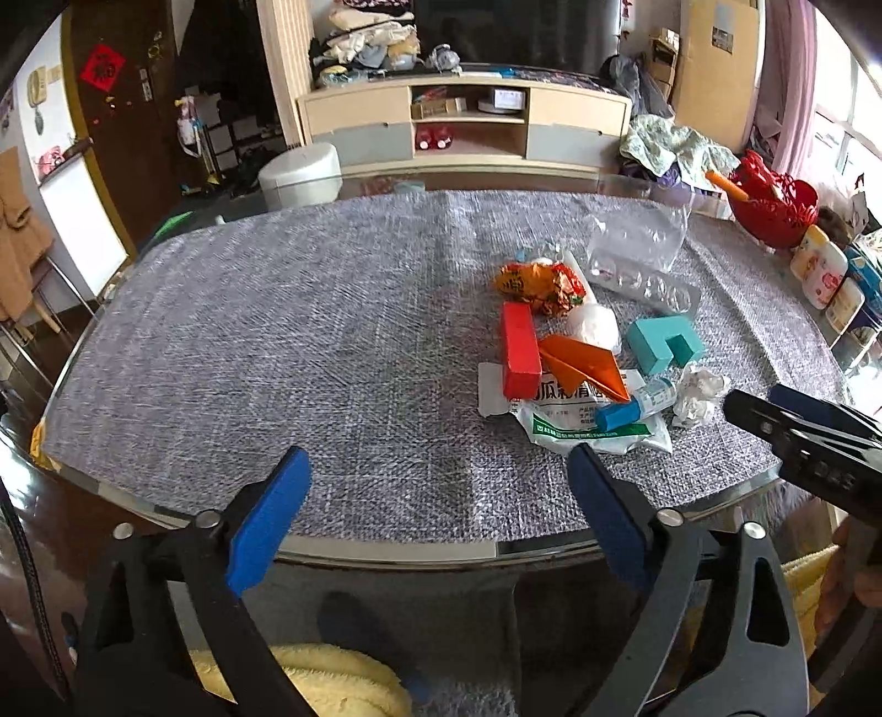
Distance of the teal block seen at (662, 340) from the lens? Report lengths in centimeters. approximately 21.7 cm
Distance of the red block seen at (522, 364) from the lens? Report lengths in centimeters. approximately 18.9 cm
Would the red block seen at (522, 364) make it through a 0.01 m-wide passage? no
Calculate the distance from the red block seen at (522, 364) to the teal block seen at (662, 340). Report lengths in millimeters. approximately 125 mm
